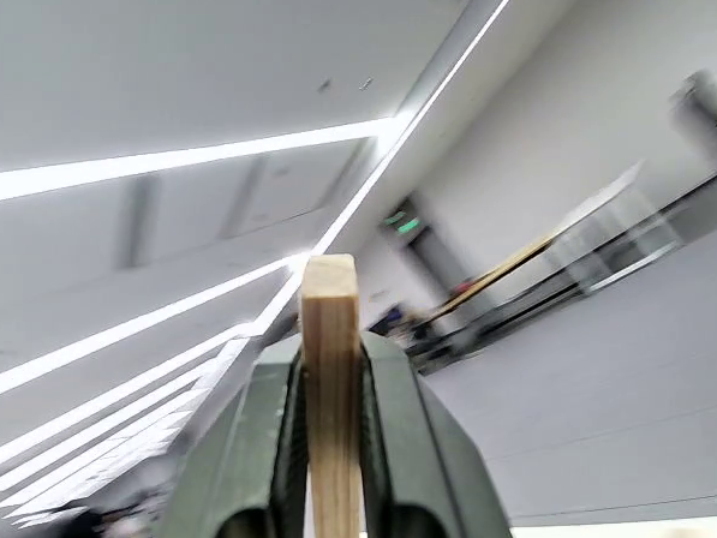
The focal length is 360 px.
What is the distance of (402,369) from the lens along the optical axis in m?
0.077

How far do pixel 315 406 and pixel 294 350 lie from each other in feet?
0.047

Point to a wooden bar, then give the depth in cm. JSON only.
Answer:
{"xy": [329, 298], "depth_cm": 7.7}

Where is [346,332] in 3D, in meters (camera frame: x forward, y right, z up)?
(0.079, -0.003, -0.014)

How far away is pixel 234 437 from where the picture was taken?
0.057 metres

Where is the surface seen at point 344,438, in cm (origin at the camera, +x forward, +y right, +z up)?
(8.5, -0.3, -4.2)

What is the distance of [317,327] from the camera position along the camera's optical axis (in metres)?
0.079

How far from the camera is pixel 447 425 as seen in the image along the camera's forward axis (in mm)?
62

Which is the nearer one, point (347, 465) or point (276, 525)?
point (276, 525)

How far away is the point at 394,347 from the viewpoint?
0.086 m

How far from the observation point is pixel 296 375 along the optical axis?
78 mm

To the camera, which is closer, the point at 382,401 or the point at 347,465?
the point at 382,401

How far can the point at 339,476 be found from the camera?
89 mm

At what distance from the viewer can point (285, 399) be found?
67 millimetres

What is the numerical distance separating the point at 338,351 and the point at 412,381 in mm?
18
